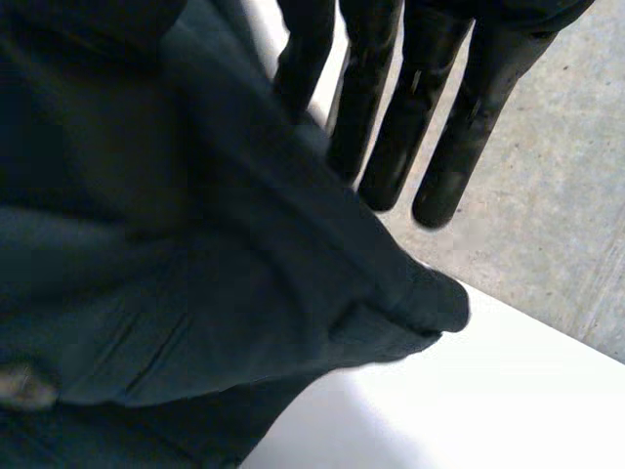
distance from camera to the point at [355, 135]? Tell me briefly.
Estimated at 14.0 cm.
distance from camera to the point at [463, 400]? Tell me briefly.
Estimated at 26.0 cm.
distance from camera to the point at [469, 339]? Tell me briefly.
Estimated at 37.1 cm.
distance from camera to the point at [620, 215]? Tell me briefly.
Estimated at 44.0 cm.
